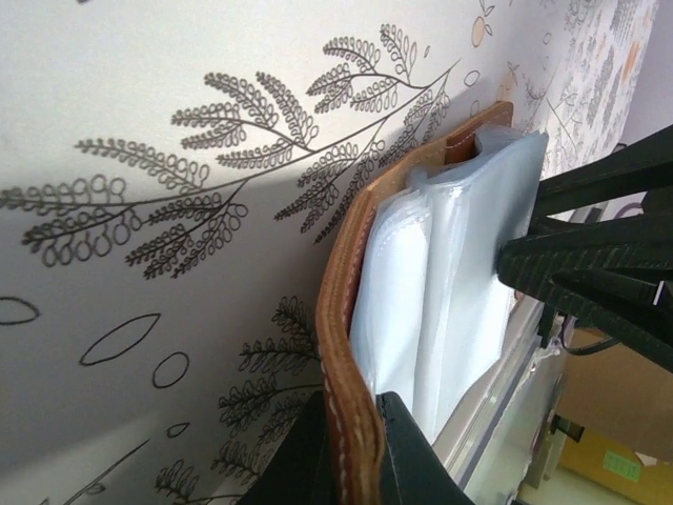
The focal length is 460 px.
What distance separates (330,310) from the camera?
83mm

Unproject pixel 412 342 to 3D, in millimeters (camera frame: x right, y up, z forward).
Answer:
(19, -23, 114)

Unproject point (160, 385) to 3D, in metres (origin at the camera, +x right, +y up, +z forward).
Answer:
(-0.026, -0.020, 0.069)

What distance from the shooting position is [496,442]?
37.7cm

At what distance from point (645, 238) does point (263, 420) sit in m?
0.105

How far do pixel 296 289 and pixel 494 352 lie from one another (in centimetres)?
11.4

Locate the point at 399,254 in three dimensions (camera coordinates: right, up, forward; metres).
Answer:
(0.013, 0.000, 0.096)

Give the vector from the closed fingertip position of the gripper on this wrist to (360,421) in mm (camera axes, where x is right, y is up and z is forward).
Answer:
(-1, 8, -25)

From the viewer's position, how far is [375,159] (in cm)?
10.1

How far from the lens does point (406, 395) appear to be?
122 mm

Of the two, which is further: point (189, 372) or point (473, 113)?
point (473, 113)

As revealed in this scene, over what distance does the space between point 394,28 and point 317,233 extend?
0.147 feet

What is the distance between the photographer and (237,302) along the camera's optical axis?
77mm

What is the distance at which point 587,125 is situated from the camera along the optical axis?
0.330 m

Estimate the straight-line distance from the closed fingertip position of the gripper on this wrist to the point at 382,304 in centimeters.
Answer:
2.4

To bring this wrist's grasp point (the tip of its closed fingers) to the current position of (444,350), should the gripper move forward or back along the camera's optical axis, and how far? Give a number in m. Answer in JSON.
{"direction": "forward", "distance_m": 0.034}

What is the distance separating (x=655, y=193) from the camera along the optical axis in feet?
0.517

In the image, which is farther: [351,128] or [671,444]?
[671,444]

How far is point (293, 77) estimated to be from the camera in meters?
0.073

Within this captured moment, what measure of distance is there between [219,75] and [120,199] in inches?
0.83

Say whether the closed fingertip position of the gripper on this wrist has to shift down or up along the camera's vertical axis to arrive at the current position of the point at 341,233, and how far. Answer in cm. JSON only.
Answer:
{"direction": "up", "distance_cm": 3.8}

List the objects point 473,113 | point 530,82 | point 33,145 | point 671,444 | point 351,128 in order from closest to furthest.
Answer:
point 33,145, point 351,128, point 473,113, point 530,82, point 671,444

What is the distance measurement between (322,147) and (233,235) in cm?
2.5

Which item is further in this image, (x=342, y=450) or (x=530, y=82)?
(x=530, y=82)

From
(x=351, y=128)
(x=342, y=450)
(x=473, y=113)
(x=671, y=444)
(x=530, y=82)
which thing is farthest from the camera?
(x=671, y=444)

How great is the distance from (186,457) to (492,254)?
9.8 centimetres

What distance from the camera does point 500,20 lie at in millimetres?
137
